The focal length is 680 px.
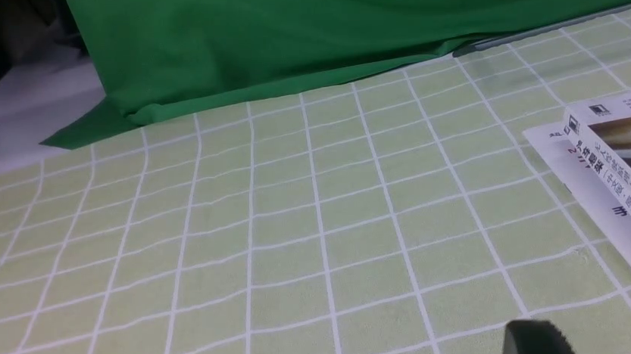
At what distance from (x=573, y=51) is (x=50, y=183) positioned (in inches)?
17.37

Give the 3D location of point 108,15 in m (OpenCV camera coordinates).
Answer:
(-0.177, -0.139, 0.611)

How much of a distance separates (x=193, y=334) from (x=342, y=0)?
0.348 m

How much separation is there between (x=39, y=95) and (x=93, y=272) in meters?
0.410

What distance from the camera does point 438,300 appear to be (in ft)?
1.106

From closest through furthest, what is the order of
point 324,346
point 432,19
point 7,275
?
point 324,346 → point 7,275 → point 432,19

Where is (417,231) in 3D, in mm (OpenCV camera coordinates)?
(59, 32, 394)

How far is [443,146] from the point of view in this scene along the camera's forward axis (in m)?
0.474

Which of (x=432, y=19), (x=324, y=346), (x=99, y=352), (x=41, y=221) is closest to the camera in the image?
(x=324, y=346)

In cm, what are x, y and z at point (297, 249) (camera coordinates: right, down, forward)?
(-1.1, 4.4, 41.2)

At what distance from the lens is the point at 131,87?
648mm

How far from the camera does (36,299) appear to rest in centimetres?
43.5

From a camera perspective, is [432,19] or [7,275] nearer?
[7,275]

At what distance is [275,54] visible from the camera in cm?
63.0

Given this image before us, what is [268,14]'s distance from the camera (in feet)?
2.003

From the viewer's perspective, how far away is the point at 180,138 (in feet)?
1.957

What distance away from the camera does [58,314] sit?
41.5 cm

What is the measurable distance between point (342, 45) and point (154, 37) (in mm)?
165

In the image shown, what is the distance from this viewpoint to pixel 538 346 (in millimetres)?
99

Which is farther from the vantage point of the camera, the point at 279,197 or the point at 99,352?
the point at 279,197

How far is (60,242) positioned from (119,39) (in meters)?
0.213

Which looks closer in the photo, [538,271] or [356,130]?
[538,271]

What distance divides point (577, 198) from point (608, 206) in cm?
1.9
